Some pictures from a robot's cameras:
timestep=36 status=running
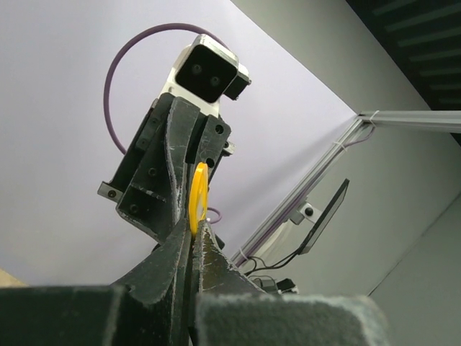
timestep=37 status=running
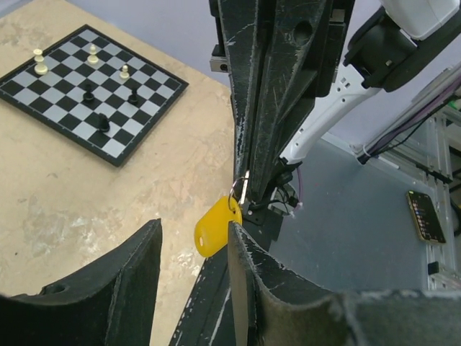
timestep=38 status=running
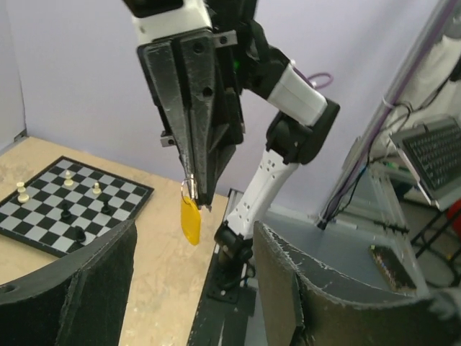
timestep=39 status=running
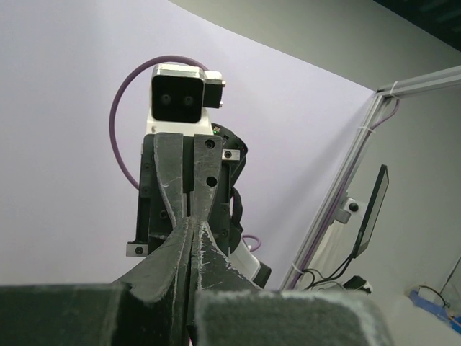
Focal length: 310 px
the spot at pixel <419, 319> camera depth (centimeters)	255.6
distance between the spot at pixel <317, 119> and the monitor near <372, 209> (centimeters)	26.8
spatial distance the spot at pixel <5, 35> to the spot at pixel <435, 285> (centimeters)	330.6
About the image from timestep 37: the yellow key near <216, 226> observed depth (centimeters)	16.9
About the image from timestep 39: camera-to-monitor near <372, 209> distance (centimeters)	68.3
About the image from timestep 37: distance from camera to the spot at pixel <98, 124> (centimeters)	63.9
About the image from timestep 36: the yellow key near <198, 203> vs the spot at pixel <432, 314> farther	spot at pixel <432, 314>
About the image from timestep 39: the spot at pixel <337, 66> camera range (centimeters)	226.9
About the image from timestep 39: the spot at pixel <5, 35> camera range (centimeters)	71.3
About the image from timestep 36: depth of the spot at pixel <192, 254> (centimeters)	10.5
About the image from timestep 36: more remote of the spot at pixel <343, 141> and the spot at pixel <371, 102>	spot at pixel <371, 102>
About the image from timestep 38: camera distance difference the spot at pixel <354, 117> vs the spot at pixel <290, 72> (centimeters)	39.5
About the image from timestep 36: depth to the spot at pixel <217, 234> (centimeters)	86.4
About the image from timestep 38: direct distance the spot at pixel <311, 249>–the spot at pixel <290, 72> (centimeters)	61.9
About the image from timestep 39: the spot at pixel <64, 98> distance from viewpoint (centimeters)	74.6
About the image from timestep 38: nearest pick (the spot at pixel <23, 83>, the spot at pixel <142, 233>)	spot at pixel <142, 233>
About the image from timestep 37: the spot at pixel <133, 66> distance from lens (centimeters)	76.7
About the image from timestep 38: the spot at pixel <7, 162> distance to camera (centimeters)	87.5
